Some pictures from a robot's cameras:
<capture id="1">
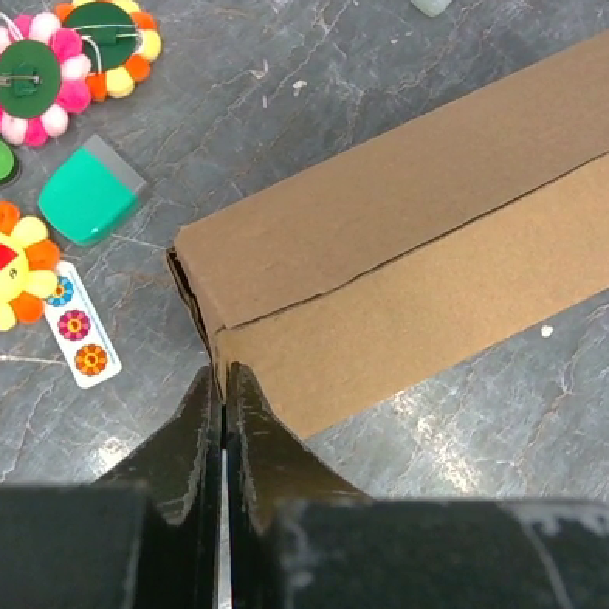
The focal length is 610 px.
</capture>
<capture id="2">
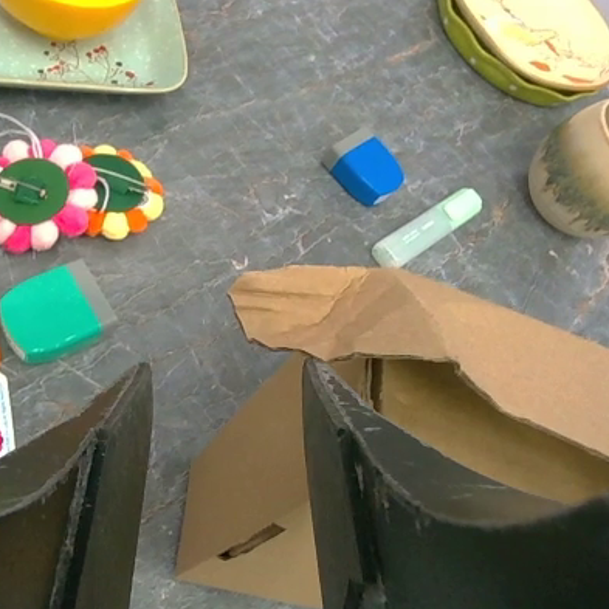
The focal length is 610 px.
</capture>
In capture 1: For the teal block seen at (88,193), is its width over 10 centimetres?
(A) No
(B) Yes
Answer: A
